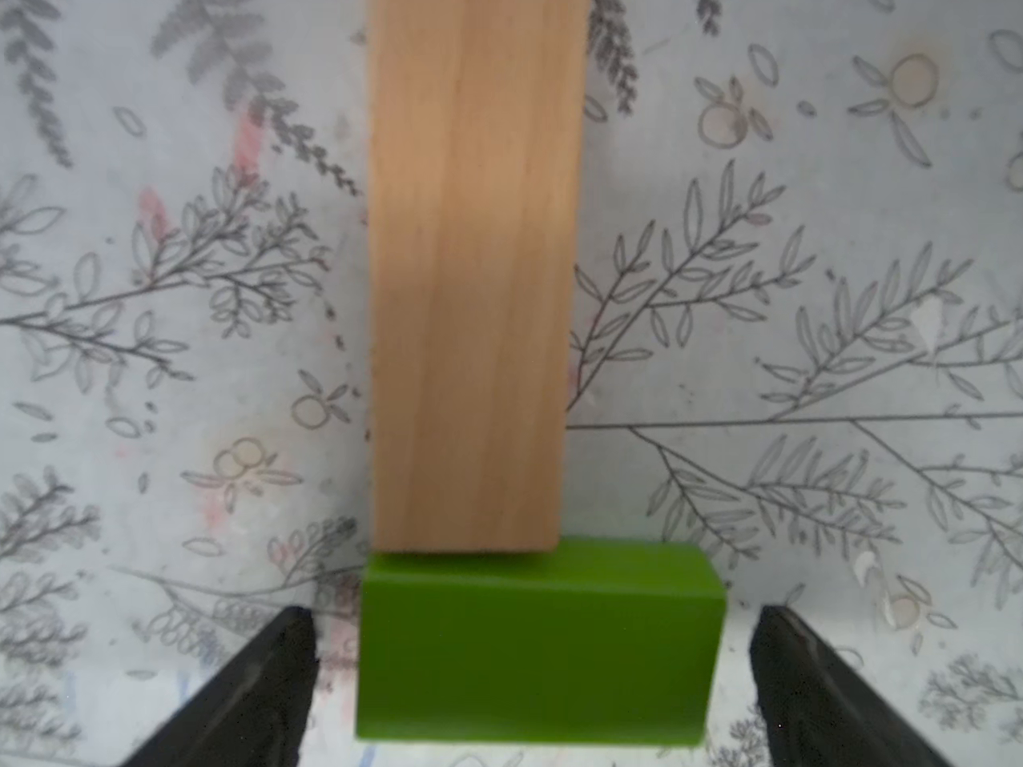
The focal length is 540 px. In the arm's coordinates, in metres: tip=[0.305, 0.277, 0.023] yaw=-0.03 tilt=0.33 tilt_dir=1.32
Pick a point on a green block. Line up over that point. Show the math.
Green block: pixel (566, 644)
Where the gripper would land: (538, 637)
Gap right in the picture ≈ 0.004 m
Gap up in the picture ≈ 0.002 m
Picture right, in the arm's axes = (cos(yaw), sin(yaw)) = (cos(-0.03), sin(-0.03)) = (1.000, -0.030)
Picture up, in the arm's axes = (-sin(yaw), cos(yaw)) = (0.030, 1.000)
Move = gap right × picture right + gap up × picture up = 0.004 × (1.000, -0.030) + 0.002 × (0.030, 1.000) = (0.004, 0.002) m
Target = tip + move = (0.305, 0.277) + (0.004, 0.002) = (0.309, 0.279) m
Length of the move = √(0.004² + 0.002²) = 0.004 m
Lined up before the move (within 0.02 m)? 0.004 < 0.02, so yes
